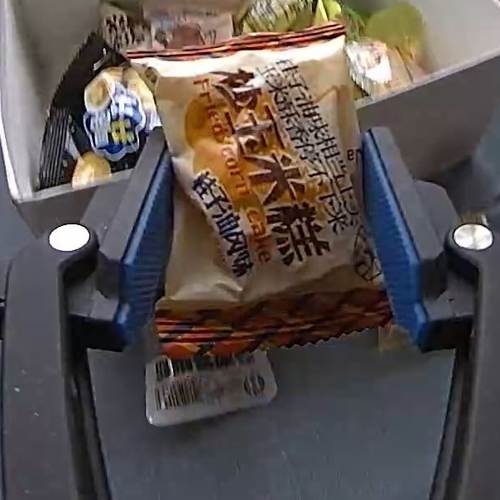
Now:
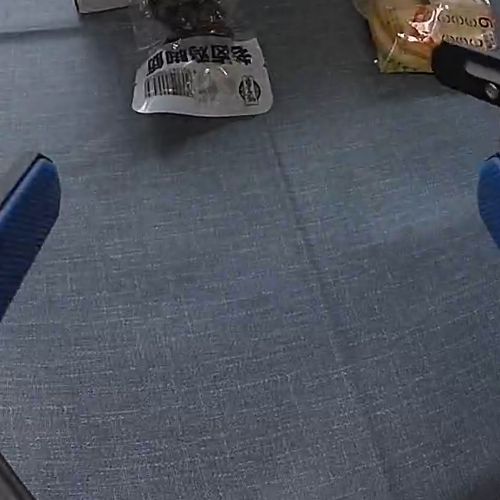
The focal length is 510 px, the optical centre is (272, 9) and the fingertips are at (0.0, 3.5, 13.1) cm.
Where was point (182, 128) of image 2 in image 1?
[191, 426]
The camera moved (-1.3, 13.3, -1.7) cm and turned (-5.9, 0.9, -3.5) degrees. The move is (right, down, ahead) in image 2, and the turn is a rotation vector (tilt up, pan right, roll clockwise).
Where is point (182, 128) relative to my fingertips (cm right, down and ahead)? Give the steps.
Same point in image 1: (191, 426)
Lens distortion: too large to triangulate
Estimated depth ~ 23.8 cm
Right of the camera ~ -4.4 cm
Down from the camera ~ 5.8 cm
Offset = (right, down, depth) - fingertips = (-4.4, 5.8, 23.8) - (0.0, 3.5, 13.1) = (-4.4, 2.3, 10.7) cm
Between the fingers? no
